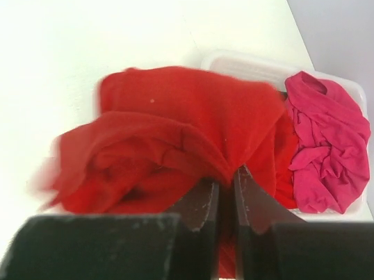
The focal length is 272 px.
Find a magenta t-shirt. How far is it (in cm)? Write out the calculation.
Location: (327, 140)
Endpoints: (326, 79), (333, 209)
Span in the image = √((333 - 326)² + (209 - 79)²) = 130 px
Real span ≈ 23.4 cm
Depth = focal length × real span / span in the image = 272 × 23.4 / 130 = 49.0 cm
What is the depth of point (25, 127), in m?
0.38
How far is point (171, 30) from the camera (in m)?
0.49
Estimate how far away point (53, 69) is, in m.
0.40
